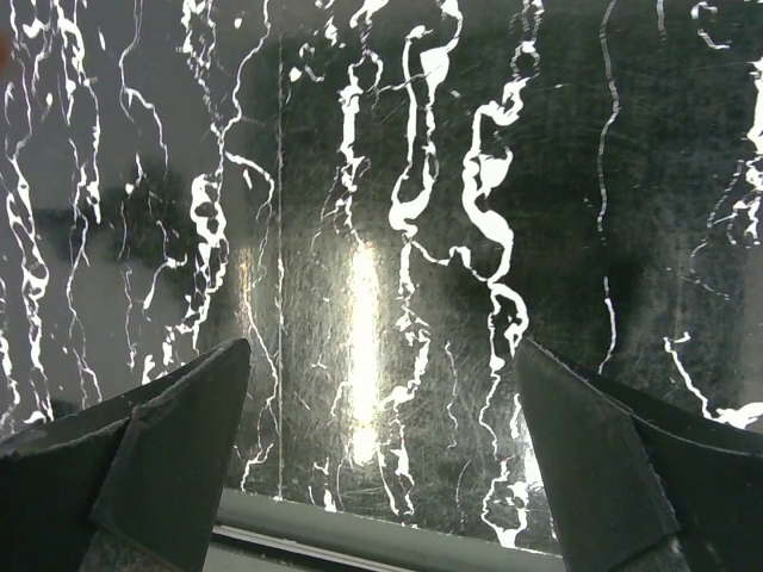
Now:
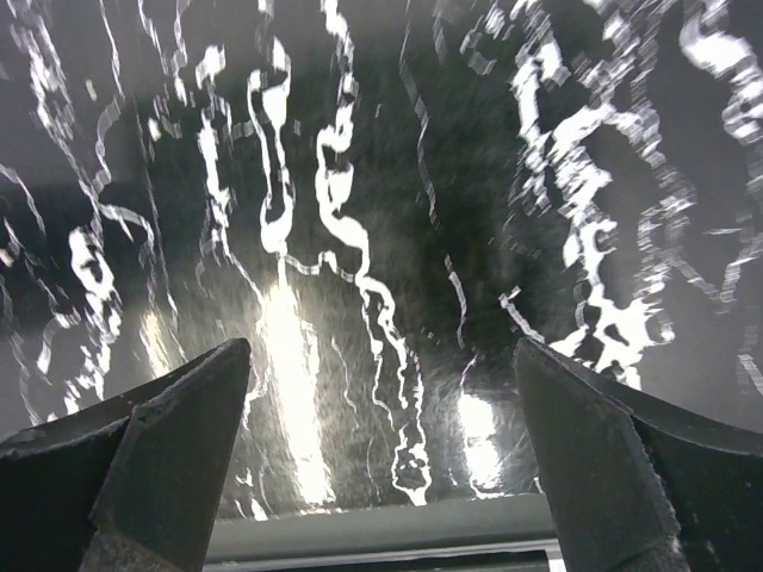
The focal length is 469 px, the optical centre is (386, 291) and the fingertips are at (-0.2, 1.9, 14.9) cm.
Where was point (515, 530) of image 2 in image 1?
out of view
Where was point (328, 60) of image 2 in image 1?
[508, 21]
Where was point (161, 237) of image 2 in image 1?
[282, 192]
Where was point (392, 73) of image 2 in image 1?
[586, 43]
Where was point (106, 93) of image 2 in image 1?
[253, 33]
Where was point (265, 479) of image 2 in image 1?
[342, 472]
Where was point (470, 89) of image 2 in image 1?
[690, 72]
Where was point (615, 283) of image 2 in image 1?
out of view
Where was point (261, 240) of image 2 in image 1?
[389, 216]
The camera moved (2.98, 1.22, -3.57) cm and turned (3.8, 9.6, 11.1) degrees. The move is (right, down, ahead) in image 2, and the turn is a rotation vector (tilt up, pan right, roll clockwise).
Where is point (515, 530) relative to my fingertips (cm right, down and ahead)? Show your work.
In image 1: out of view, so can't triangulate
Depth ≈ 28.7 cm
Right of the camera ≈ 8.0 cm
Down from the camera ≈ 14.9 cm
Offset = (right, down, depth) - fingertips = (8.0, 14.9, 28.7) - (-0.2, 1.9, 14.9) = (8.2, 13.0, 13.8) cm
Between the fingers? no
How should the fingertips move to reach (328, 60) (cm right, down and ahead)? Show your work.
In image 1: (508, 21)
Lens distortion: small
With the camera's turn undone = (508, 21) rotated by (-3.8, -9.6, -11.1) degrees = (377, 56)
Shift in x = 377 - 328 = 49 px
Pixels from centre = 377 - 386 = -9 px
Depth = (focal length · move right - pixels from centre · move ahead) / shift = (469 · 2.98 - (-9) · (-3.57)) / 49 = (1397.62 - 32.13) / 49 = 1365.49 / 49 = 27.9 cm
Right of the camera = (x - centre x) · depth / focal length = (328 - 386) · 27.9 / 469 = -3.5 cm
Down from the camera = (y - centre y) · depth / focal length = (60 - 291) · 27.9 / 469 = -13.7 cm
Offset = (right, down, depth) - fingertips = (-3.5, -13.7, 27.9) - (-0.2, 1.9, 14.9) = (-3.3, -15.6, 13.0) cm
Between the fingers? no
